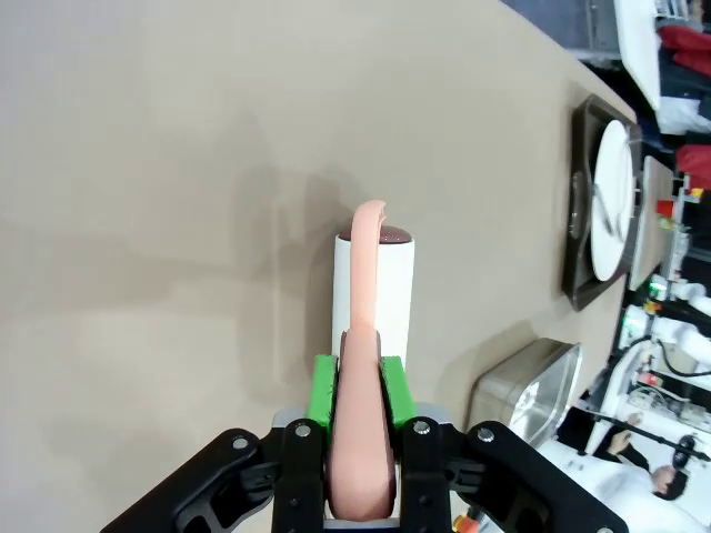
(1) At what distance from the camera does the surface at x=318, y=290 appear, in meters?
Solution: Roughly 0.236 m.
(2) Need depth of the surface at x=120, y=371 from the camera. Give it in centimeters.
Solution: Approximately 16.8 cm.
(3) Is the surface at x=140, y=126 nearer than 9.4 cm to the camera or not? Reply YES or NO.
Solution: NO
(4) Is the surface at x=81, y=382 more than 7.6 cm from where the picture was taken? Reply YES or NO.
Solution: YES
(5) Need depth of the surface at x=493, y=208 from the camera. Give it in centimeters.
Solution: I'd estimate 34.1 cm.
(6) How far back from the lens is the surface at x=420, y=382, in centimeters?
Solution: It's about 32.2 cm away.
